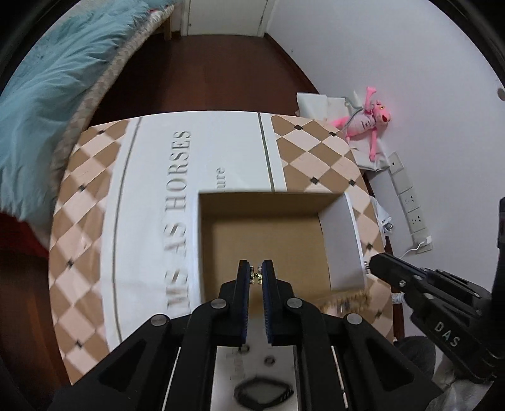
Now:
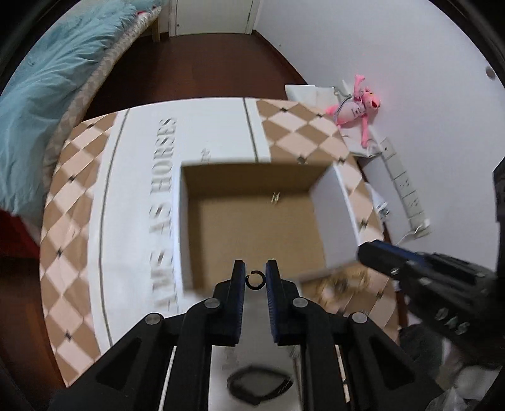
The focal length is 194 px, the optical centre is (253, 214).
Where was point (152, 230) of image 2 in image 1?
[167, 248]
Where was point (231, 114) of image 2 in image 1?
[246, 130]
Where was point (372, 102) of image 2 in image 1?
[383, 116]
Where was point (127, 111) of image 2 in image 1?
[139, 119]
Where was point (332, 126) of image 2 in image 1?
[345, 145]
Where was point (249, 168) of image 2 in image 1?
[266, 196]
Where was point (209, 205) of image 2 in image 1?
[222, 227]
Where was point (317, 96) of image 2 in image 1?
[328, 106]
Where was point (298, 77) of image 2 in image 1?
[310, 85]
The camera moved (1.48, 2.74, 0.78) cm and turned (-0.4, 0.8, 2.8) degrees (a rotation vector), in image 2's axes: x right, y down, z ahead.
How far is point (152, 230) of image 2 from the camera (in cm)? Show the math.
Match in image 1: (167, 248)
Lens distortion: too large to triangulate
Estimated depth ≈ 21.3 cm
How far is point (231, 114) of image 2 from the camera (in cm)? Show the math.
Match in image 1: (246, 130)
Lens distortion: too large to triangulate
Estimated depth ≈ 30.5 cm
